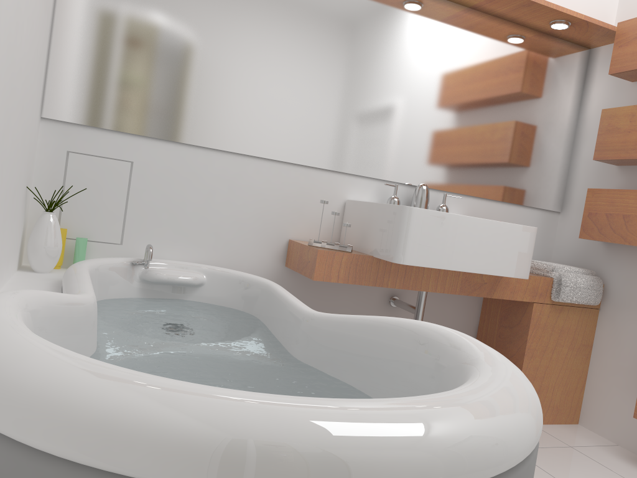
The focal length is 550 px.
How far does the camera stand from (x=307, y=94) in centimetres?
241

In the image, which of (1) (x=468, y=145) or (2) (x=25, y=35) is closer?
(2) (x=25, y=35)

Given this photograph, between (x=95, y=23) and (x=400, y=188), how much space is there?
1.47 m

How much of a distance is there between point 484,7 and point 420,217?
48.8 inches

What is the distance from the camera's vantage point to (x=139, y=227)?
2.22m

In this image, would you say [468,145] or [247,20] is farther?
[468,145]

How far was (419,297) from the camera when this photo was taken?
2458 millimetres

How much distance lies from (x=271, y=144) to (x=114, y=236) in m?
0.75

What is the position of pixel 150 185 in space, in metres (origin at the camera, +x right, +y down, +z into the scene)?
(-0.67, -0.22, 2.22)

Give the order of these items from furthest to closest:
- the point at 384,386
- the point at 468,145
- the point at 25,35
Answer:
the point at 468,145 > the point at 25,35 > the point at 384,386

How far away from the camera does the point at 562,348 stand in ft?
8.69

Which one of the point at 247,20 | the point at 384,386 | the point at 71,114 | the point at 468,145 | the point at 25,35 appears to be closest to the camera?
the point at 384,386

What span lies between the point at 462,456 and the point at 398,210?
1.51 m

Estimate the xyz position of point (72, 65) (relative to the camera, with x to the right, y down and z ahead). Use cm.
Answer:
(-92, -65, 206)

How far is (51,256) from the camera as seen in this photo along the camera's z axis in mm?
1946

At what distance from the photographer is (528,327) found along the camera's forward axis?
2567 mm

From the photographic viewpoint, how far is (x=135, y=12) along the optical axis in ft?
6.96

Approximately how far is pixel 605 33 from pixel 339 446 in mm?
2834

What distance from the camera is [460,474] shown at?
0.62 meters

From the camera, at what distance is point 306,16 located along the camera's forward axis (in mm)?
2369

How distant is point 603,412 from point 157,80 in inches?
98.6

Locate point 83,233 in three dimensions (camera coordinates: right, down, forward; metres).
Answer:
(-0.92, -0.02, 2.15)

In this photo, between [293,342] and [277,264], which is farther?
[277,264]
